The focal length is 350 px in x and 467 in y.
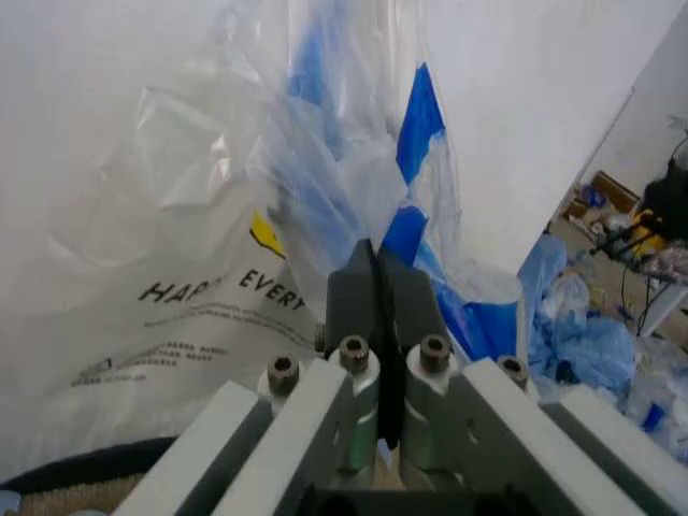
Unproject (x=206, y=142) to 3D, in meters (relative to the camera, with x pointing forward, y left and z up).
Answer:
(0.304, 0.118, 0.078)

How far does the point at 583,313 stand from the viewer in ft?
3.68

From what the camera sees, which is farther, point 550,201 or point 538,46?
point 550,201

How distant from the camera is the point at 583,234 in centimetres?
287.3

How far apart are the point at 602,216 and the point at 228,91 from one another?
3682 millimetres

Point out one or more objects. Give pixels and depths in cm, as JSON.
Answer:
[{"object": "garbage bag", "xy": [216, 269], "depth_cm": 32.4}]

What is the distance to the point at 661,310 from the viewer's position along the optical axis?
1.29 meters

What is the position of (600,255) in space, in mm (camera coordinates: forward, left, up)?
(2708, -2084, 31)

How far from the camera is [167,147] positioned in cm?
29.3

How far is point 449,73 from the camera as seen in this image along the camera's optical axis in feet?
1.26

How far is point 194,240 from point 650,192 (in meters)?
3.85

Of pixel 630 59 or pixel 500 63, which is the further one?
pixel 630 59

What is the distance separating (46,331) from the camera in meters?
0.32

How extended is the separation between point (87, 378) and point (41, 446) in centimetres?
8.4

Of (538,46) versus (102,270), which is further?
(538,46)

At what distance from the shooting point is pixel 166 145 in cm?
29.2

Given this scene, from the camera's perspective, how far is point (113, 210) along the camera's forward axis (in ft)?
0.97

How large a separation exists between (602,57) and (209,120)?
1.757 ft
